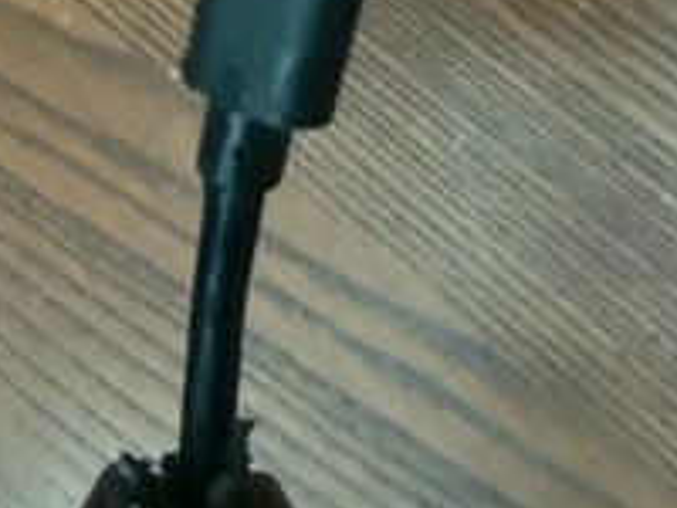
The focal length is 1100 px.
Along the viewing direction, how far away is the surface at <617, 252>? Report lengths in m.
~0.23 m.
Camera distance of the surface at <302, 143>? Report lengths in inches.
~10 in.
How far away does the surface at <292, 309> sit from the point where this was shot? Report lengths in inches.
~10 in.
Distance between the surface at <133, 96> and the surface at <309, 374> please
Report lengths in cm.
~8 cm.
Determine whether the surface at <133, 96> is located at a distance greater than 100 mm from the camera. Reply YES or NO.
YES.
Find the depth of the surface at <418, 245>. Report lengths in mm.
~243 mm.
